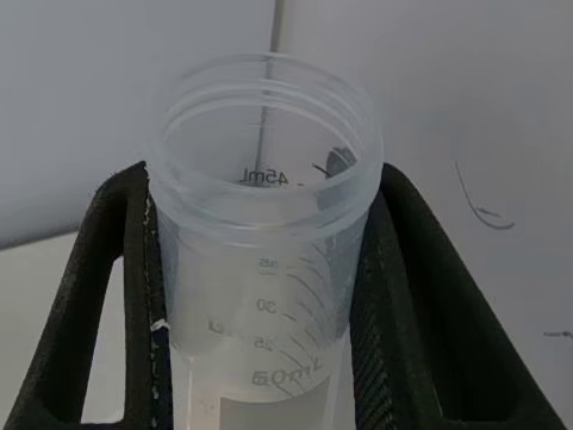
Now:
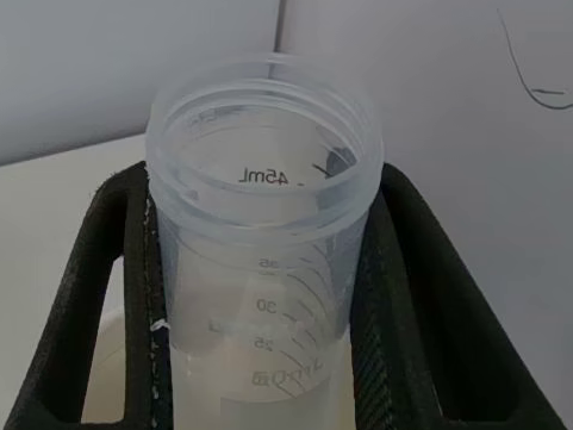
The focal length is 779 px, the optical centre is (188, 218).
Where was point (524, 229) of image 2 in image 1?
hidden
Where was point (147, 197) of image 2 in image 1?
on the gripper
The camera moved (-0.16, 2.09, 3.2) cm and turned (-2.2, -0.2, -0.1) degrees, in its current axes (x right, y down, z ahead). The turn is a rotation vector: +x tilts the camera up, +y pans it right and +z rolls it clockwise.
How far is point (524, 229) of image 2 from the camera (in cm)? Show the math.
Match in image 1: hidden, so can't triangulate
Estimated depth ≈ 20.8 cm
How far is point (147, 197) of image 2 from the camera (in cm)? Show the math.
Match in image 1: it moves with the camera, so can't triangulate
Estimated depth ≈ 12.1 cm
